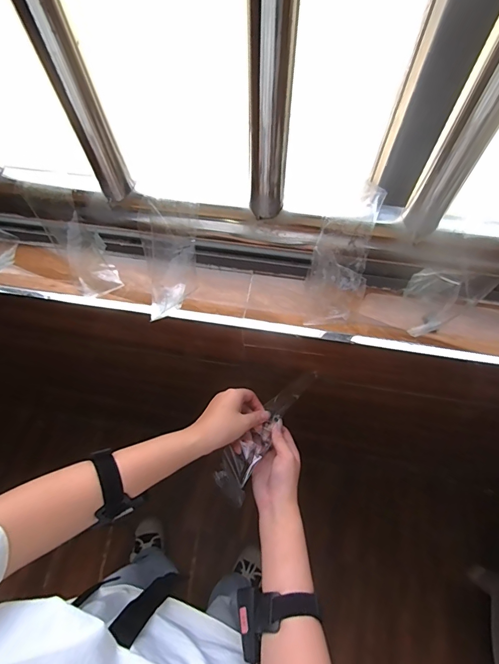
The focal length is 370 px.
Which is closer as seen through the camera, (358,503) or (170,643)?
(170,643)

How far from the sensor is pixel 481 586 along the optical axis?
3.871 feet

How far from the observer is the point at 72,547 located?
1320 mm

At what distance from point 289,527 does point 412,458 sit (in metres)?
1.006

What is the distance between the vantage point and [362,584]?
1257 mm

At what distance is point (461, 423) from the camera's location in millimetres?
1220

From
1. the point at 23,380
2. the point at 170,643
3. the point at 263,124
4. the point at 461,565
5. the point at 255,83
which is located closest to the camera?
the point at 255,83

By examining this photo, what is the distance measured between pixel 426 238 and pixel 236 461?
34.3cm

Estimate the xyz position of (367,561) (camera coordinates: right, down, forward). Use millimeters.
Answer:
(402, 783, 1273)

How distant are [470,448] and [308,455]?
52.7 centimetres

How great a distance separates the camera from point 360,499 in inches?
52.13

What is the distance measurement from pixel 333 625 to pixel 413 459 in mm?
610

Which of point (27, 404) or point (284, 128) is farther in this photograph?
point (27, 404)

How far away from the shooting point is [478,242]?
313 mm

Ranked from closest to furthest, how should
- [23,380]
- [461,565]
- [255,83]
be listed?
1. [255,83]
2. [461,565]
3. [23,380]

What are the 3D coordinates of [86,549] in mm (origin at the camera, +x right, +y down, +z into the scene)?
(-581, 776, 1332)

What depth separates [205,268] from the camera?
51.7 centimetres

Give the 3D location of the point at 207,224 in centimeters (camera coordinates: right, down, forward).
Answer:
(-3.9, -9.9, 34.4)

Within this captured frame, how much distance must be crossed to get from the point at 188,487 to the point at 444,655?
3.081 ft

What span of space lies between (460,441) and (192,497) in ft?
3.020

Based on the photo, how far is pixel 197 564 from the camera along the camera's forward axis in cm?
124.4

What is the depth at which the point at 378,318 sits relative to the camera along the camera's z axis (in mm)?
482

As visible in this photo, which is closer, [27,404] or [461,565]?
[461,565]
